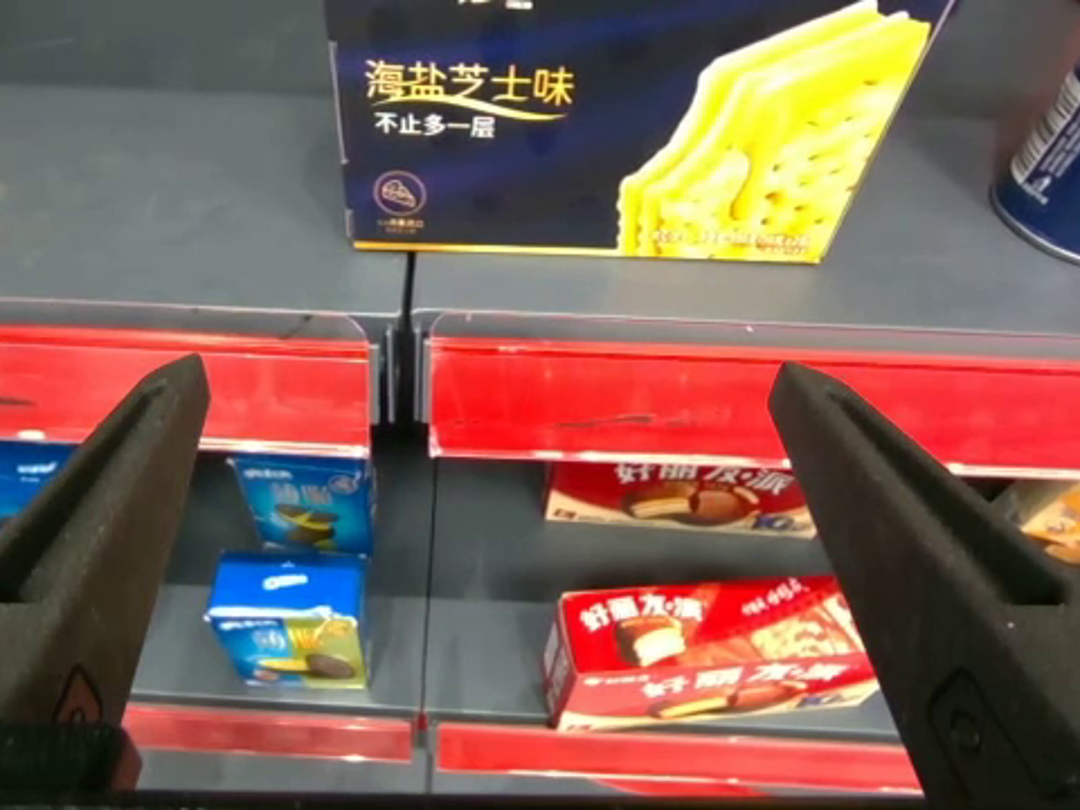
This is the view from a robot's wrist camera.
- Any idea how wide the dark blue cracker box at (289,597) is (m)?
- Approximately 0.098 meters.
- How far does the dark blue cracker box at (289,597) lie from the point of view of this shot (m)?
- Approximately 0.465 meters.
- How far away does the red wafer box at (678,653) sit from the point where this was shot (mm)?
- Approximately 470 millimeters.
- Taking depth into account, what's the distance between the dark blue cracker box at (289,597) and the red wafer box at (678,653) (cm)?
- Approximately 25.2 centimeters.
